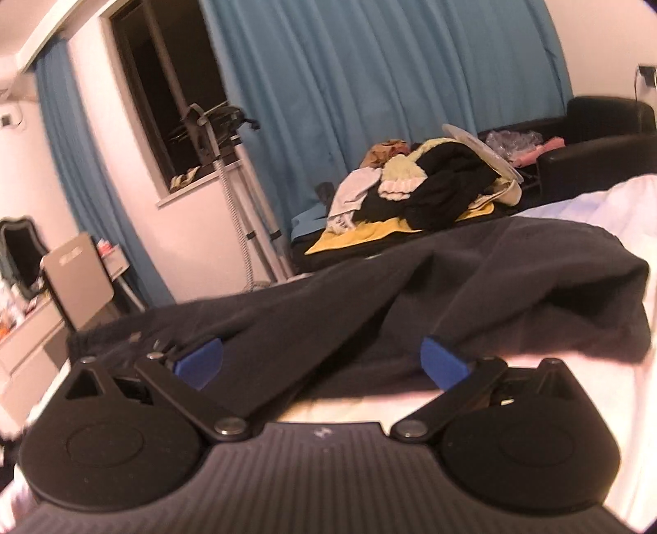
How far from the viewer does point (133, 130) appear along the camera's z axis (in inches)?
55.95

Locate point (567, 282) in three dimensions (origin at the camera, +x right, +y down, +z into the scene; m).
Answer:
(0.202, 0.015, 0.191)

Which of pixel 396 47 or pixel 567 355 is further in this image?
pixel 396 47

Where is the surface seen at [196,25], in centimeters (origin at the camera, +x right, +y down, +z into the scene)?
(-69.3, -131.8, 118.0)

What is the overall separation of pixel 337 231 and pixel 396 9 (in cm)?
106.5

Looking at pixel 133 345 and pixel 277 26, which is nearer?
pixel 133 345

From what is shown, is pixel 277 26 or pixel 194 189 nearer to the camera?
pixel 277 26

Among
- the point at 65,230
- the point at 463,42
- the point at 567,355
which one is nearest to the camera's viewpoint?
the point at 567,355

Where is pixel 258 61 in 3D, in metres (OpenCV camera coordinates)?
(-0.289, -0.923, 1.141)

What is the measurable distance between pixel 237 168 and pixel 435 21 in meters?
1.14

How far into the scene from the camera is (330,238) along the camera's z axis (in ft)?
3.56

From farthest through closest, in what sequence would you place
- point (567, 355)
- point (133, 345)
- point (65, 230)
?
point (65, 230)
point (133, 345)
point (567, 355)

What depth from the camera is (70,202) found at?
1502 millimetres

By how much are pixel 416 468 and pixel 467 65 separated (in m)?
1.55

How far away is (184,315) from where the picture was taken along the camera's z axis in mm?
494

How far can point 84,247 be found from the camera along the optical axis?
104.9 centimetres

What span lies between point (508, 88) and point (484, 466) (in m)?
1.64

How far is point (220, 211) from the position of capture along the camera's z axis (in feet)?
5.22

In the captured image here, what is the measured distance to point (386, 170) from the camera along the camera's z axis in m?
1.02

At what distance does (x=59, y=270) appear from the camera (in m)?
0.90

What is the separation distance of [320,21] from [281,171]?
75.9 cm

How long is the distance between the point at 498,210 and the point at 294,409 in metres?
0.87

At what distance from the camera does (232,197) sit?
1.25 meters
